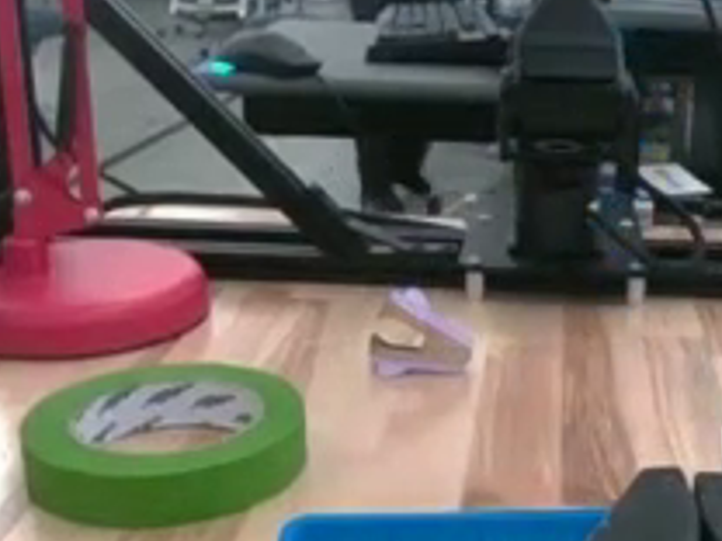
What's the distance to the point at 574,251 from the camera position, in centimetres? The point at 574,251 sits about 74.3 centimetres away.
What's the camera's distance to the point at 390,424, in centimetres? It's about 56.2 centimetres away.
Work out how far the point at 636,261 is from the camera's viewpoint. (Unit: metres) About 0.729 metres.
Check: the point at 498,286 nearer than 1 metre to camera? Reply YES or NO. YES.
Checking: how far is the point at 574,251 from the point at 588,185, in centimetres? Close to 4.5 centimetres.
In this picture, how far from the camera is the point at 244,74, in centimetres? Roughly 118.7 centimetres from the viewpoint.
